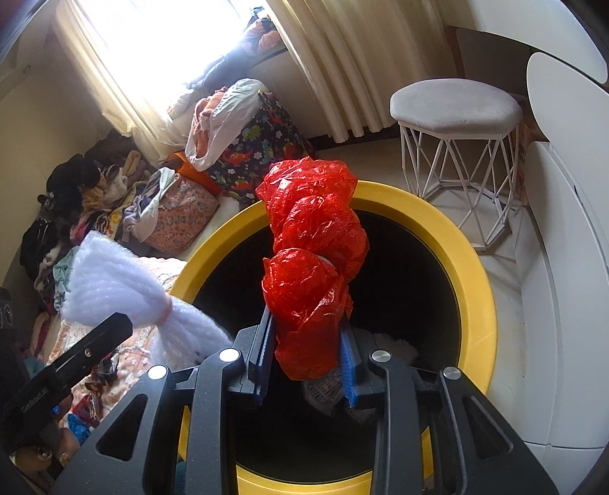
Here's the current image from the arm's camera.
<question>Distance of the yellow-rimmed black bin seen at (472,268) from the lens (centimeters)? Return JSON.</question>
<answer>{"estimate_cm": 12.0}</answer>
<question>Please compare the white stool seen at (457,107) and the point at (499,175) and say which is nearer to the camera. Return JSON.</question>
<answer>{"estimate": "white stool seen at (457,107)"}</answer>
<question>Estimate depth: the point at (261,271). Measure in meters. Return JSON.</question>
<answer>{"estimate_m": 0.257}</answer>
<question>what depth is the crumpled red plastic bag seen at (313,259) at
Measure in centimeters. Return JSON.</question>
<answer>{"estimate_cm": 11.0}</answer>
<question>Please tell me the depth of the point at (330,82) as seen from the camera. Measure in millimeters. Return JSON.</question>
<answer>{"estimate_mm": 863}</answer>
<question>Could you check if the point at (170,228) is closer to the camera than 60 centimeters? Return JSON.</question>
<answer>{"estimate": false}</answer>
